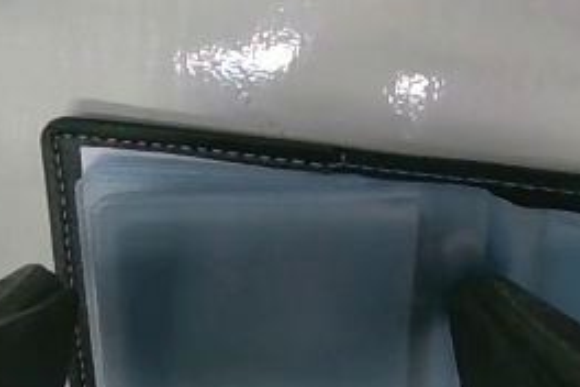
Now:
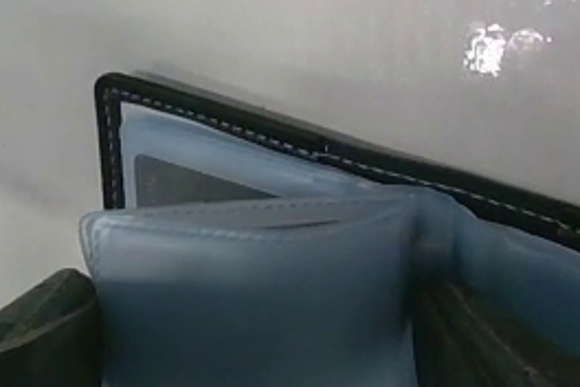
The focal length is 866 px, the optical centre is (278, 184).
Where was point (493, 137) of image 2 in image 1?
[525, 120]
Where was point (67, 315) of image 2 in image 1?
on the gripper
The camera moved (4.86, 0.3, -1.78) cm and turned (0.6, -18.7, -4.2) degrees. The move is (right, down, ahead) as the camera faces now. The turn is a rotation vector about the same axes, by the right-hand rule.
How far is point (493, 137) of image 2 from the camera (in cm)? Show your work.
Same point in image 1: (525, 120)
Lens distortion: small
Corrected for the turn = (525, 120) rotated by (-0.6, 18.7, 4.2) degrees = (880, 152)
Shift in x = 880 − 493 = 387 px
Pixels from centre = 880 − 278 = 602 px
Depth = (focal length × move right − pixels from centre × move ahead) ÷ shift = (866 × 4.86 − 602 × (-1.78)) ÷ 387 = (4208.76 − (-1071.56)) ÷ 387 = 5280.32 ÷ 387 = 13.6 cm
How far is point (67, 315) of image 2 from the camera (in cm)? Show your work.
Same point in image 1: it moves with the camera, so can't triangulate
Depth ≈ 11.9 cm
